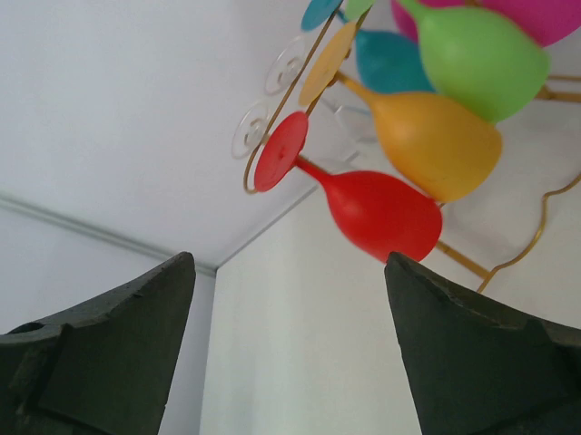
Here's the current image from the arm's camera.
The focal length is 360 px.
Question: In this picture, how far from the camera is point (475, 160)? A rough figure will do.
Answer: That's 12 inches.

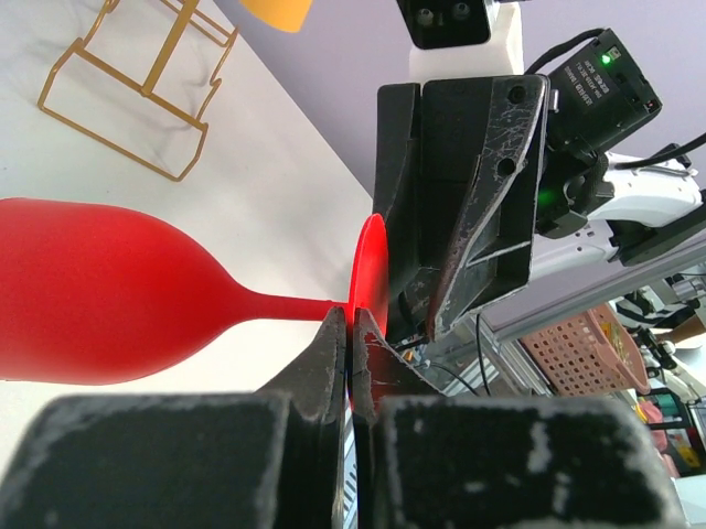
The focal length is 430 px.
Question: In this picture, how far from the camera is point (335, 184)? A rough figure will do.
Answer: That's 30 inches.

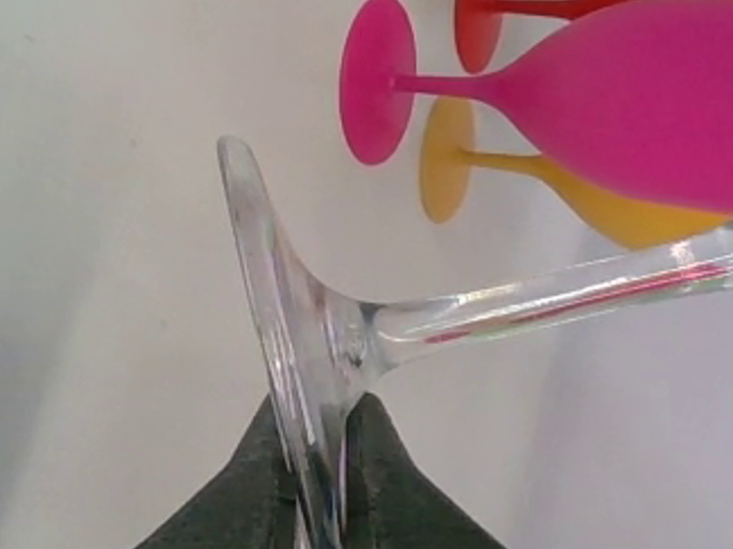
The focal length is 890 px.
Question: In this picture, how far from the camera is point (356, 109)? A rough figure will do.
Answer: That's 15 inches.

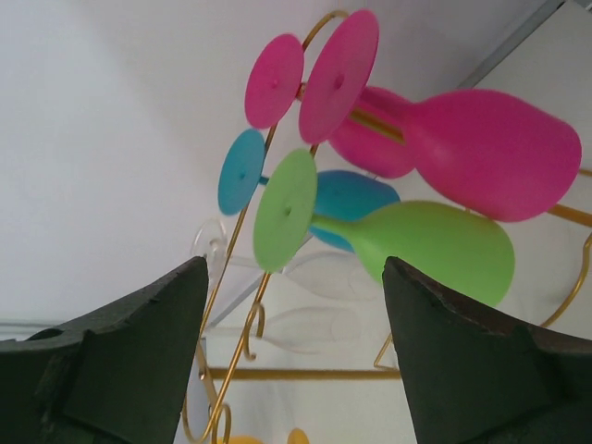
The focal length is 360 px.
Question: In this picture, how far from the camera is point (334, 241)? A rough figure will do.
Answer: That's 14 inches.

